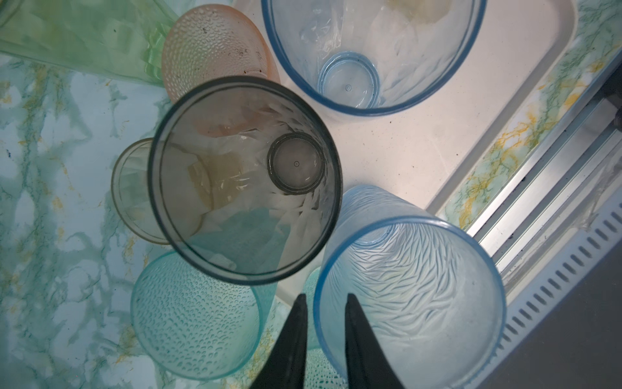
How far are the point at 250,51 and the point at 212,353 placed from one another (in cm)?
18.1

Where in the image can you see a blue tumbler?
[420, 303]

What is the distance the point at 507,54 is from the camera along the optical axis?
8.14 inches

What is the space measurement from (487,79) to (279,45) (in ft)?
0.719

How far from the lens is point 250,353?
130mm

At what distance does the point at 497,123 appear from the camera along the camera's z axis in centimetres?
21.3

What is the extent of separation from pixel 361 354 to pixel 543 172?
27.3 centimetres

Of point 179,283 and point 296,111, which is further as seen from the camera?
point 179,283

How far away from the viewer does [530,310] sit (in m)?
0.241

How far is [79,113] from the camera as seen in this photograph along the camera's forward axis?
234 mm

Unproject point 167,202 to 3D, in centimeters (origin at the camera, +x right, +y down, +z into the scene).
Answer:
(-7.0, 0.9, 9.7)

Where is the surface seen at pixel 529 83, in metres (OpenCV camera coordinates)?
(0.194, -0.085, 0.206)

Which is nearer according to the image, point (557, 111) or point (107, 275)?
point (557, 111)

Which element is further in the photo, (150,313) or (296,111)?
(150,313)

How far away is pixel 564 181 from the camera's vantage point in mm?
223

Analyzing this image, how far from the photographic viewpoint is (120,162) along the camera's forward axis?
15.6 centimetres

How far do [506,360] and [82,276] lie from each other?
502 mm

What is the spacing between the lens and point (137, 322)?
13.0cm
